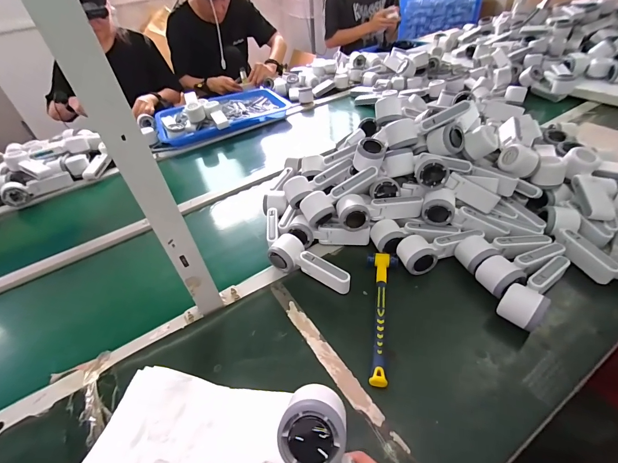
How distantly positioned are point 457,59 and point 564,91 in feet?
1.698

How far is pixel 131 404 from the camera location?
0.398 meters

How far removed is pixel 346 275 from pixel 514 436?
30.1 centimetres

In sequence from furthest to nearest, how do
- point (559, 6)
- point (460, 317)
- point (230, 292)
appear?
1. point (559, 6)
2. point (230, 292)
3. point (460, 317)

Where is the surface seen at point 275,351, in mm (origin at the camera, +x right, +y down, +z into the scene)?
(-52, 189, 502)

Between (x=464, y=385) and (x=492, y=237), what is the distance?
288 mm

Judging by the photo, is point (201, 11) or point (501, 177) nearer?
point (501, 177)

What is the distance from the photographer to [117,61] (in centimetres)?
137.4

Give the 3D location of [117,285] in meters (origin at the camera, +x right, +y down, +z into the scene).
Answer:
(-0.524, 0.148, 0.872)

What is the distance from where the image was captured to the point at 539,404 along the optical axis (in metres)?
0.409

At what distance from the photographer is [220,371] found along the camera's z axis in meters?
0.481

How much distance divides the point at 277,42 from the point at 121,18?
1392 millimetres

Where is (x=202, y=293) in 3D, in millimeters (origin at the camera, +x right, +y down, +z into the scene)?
(-174, 102, 523)

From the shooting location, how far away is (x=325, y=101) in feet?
4.273

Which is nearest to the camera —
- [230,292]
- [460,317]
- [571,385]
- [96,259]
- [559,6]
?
[571,385]

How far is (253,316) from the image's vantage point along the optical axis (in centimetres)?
54.9

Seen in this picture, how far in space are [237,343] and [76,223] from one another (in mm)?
856

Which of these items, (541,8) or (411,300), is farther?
(541,8)

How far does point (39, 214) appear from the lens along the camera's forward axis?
95.3 cm

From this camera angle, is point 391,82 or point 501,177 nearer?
point 501,177

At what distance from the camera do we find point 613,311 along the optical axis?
489 millimetres

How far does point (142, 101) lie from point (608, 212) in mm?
1465

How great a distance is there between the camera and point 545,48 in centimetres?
118.2
